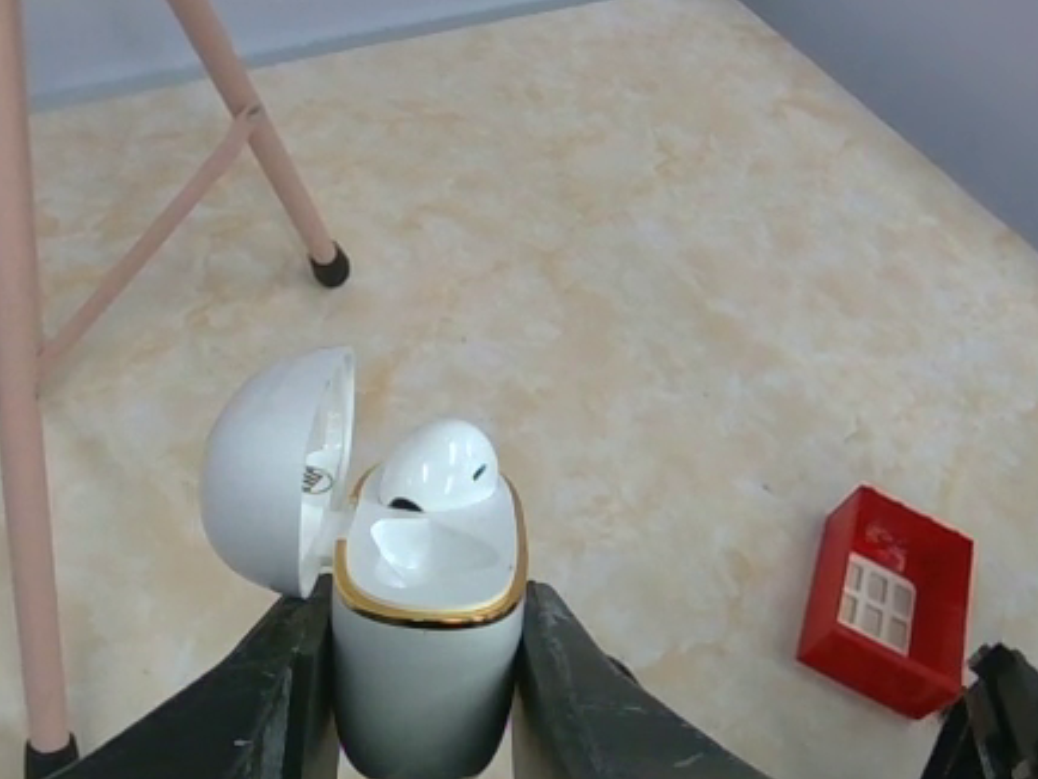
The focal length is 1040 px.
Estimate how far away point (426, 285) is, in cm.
58.0
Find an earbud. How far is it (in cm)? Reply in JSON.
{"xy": [436, 476], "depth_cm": 11.6}
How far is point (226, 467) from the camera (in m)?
0.117
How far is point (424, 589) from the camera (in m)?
0.111
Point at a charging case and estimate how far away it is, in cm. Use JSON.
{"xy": [429, 569], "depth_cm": 11.2}
